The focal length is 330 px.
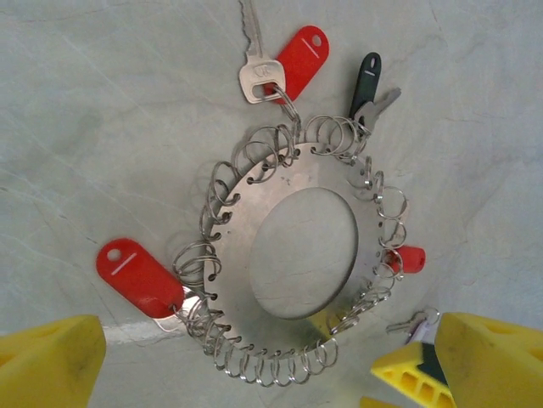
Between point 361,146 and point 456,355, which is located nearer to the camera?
point 456,355

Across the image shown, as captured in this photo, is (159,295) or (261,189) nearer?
(159,295)

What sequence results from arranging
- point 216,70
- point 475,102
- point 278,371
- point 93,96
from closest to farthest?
point 93,96 → point 216,70 → point 278,371 → point 475,102

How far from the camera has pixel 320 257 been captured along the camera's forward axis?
0.221 m

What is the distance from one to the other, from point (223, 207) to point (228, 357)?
9.0cm

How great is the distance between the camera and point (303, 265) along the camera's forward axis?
21.5 cm

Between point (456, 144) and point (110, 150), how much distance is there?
0.875 feet

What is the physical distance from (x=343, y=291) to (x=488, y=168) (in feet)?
0.650

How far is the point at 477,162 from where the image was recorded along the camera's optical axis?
0.989 ft

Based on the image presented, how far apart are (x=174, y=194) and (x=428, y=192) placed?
206 mm

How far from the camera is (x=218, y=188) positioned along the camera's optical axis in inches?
6.87

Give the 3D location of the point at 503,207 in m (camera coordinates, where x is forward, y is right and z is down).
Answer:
(0.344, 0.247, 0.003)

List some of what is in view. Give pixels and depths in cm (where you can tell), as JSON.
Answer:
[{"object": "dark-tagged key", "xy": [366, 75], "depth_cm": 20.1}, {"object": "table", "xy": [103, 127], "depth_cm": 14.1}, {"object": "pale lilac key", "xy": [416, 323], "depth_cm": 29.5}, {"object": "keyring", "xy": [254, 199]}]

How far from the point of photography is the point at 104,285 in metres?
0.154

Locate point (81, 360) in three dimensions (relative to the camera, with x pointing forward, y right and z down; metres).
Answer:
(0.084, -0.047, 0.039)

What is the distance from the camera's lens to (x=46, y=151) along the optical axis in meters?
0.133

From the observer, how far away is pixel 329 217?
21.8 cm

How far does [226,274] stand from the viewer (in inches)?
7.31
